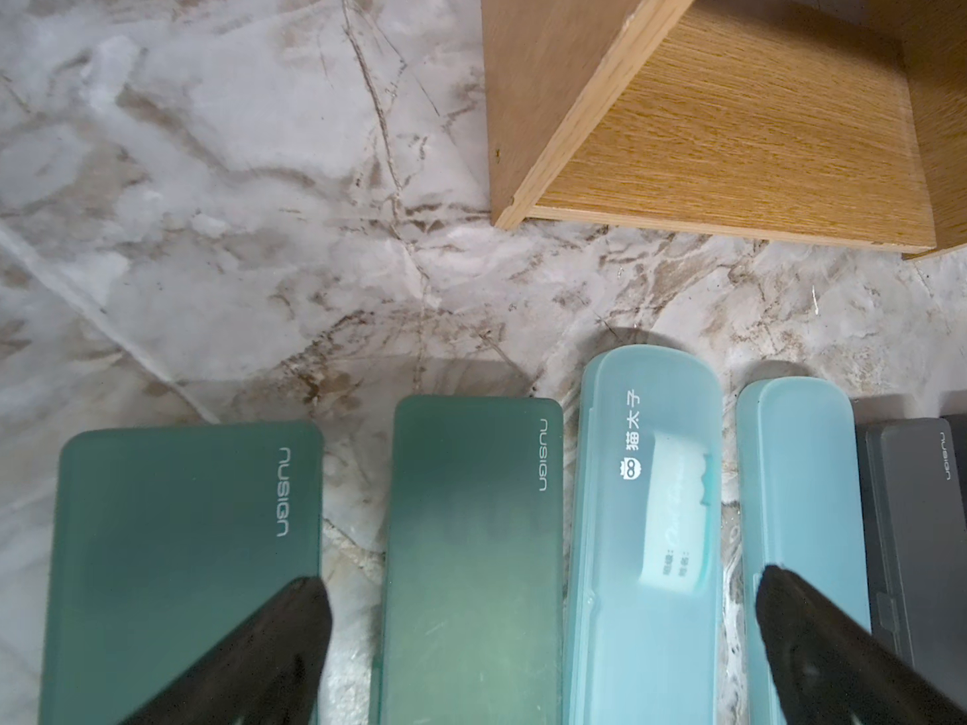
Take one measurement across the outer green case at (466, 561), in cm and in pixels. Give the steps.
Real size: about 6.7 cm
Edges: (386, 560), (562, 563)
Size in pixels = sqrt((562 - 386)^2 + (563 - 560)^2) = 176 px
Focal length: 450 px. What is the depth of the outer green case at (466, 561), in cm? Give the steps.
Depth = focal length * real size / size in pixels = 450 * 6.7 / 176 = 17.1 cm
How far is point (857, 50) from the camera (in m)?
0.305
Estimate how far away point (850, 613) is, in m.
0.245
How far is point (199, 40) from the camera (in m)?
0.180
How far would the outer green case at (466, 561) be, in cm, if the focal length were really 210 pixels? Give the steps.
Depth = focal length * real size / size in pixels = 210 * 6.7 / 176 = 8.0 cm
